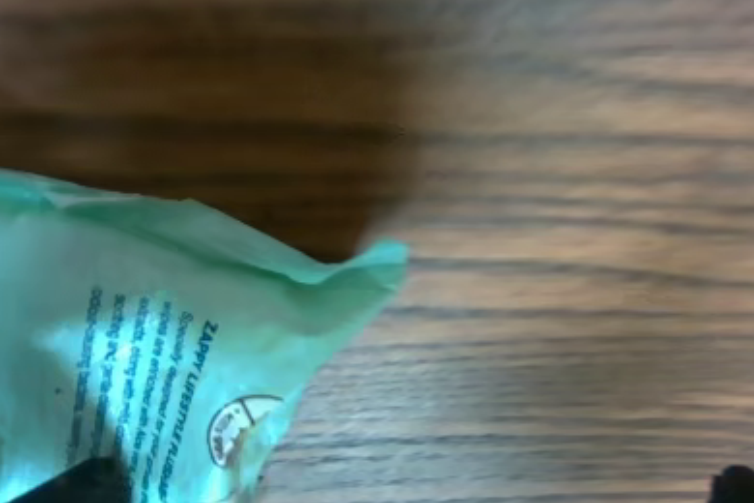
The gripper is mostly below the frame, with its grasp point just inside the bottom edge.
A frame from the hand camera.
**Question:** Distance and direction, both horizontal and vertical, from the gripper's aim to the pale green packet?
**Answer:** About 0.043 m to the left and 0.030 m up.

